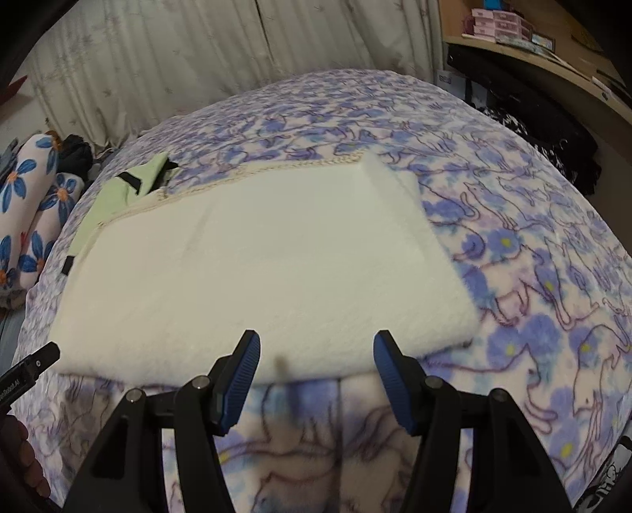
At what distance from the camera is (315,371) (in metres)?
0.154

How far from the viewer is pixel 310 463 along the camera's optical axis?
0.125m

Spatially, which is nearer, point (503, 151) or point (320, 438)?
point (320, 438)

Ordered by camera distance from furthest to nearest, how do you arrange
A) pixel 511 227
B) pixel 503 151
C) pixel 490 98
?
pixel 490 98
pixel 503 151
pixel 511 227

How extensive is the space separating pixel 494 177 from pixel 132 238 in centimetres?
56.5

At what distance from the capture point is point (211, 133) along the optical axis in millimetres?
545

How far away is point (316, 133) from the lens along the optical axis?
16.61 inches

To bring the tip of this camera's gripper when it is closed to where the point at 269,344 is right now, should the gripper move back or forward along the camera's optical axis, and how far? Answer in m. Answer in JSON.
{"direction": "forward", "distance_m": 0.042}

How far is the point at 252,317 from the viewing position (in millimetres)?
187

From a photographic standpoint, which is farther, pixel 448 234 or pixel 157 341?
pixel 448 234

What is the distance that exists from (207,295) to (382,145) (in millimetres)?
363

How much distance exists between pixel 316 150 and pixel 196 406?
416 millimetres

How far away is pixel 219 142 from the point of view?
0.495 metres

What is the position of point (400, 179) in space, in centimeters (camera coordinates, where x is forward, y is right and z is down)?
(27.0, 10.2, -11.3)

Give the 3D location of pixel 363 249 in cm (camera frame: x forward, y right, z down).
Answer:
(21.9, 4.3, -2.1)

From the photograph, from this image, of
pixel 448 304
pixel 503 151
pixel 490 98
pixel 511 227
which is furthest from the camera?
pixel 490 98

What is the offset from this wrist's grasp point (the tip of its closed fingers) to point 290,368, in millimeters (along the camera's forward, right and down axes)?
(29, -20, 31)

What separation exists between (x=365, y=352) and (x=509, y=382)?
0.125 meters

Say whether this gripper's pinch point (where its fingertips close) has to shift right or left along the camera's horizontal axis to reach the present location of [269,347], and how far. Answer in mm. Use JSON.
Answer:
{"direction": "left", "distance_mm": 36}

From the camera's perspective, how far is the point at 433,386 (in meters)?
0.071

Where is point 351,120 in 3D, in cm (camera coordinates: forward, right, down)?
(45.1, 7.5, -33.1)

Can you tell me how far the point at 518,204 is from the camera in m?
0.242

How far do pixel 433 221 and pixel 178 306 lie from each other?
0.283 meters

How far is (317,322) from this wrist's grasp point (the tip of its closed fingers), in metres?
0.051

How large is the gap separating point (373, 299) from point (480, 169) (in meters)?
0.304

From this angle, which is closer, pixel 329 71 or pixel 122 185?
pixel 122 185

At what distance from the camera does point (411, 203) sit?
0.784ft
